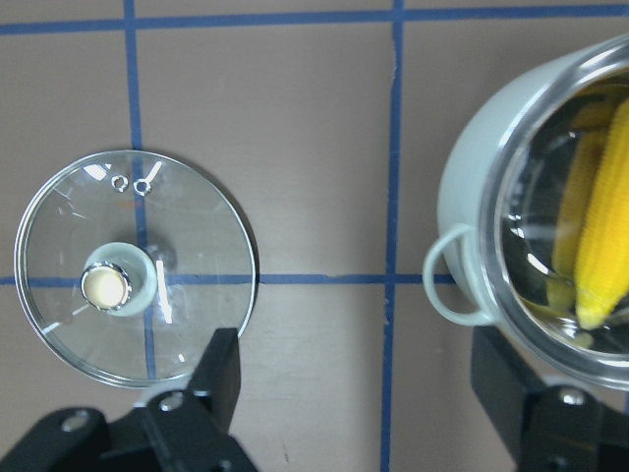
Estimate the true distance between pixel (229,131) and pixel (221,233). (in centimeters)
approx 9.6 centimeters
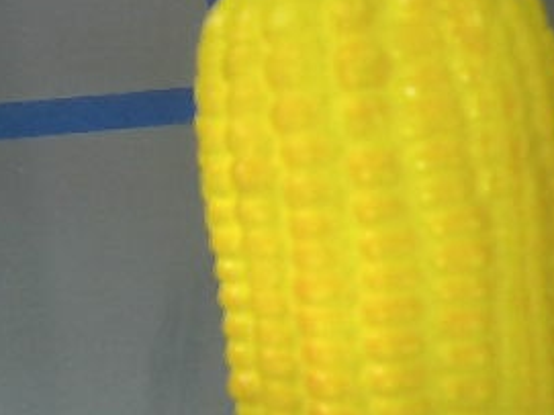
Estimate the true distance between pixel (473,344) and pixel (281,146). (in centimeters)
approx 3.5 centimeters
